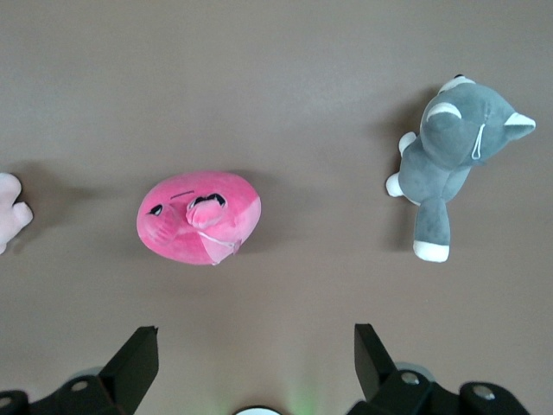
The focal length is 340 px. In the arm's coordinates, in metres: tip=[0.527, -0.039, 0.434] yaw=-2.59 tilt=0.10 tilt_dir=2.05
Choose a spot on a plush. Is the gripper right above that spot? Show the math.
Plush: at (196, 218)
Going straight down, the gripper lands at: (271, 189)
Error right in the image: about -0.087 m
Error up in the image: about -0.003 m
Image right, in the arm's axes = (cos(yaw), sin(yaw)) = (cos(-2.59), sin(-2.59)) = (-0.852, -0.524)
Image up, in the arm's axes = (-sin(yaw), cos(yaw)) = (0.524, -0.852)
Move = error right * image right + error up * image up = -0.087 * (-0.852, -0.524) + (-0.003) * (0.524, -0.852) = (0.073, 0.048) m
Target = tip + move = (0.527, -0.039) + (0.073, 0.048) = (0.600, 0.009) m
Distance to move = sqrt(0.073^2 + 0.048^2) = 0.087 m
Lined up (within 0.02 m)? 0.087 >= 0.02, so no
